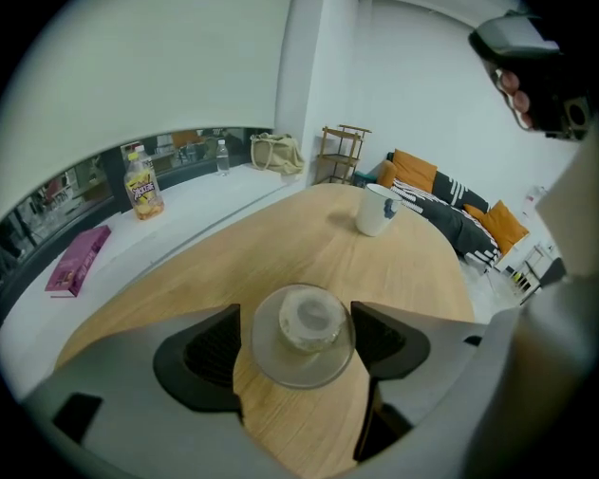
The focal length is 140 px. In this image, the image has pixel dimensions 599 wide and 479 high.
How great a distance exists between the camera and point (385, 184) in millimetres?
1098

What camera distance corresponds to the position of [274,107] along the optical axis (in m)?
0.719

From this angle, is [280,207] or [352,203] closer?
[280,207]

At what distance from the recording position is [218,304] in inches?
5.65

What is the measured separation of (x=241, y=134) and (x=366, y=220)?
983 millimetres

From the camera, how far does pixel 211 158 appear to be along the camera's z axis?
27.20 inches

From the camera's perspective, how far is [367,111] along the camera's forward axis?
1205mm

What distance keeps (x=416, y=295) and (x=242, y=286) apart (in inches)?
10.12

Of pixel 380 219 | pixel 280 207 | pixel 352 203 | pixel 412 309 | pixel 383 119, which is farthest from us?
pixel 383 119

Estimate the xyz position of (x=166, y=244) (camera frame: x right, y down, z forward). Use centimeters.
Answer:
(-40.4, 1.6, 34.5)

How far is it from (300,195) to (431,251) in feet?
1.240

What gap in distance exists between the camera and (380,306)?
0.239ft

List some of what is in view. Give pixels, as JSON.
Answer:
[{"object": "small container", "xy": [302, 333]}, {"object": "yellow bottle", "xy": [140, 186]}, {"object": "pink book", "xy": [80, 259]}]

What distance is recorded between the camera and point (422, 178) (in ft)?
3.992

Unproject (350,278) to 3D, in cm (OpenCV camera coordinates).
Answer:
(7.4, 5.7, 19.9)

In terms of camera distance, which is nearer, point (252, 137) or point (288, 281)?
point (288, 281)

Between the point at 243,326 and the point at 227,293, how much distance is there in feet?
0.150

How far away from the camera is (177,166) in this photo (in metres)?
0.567
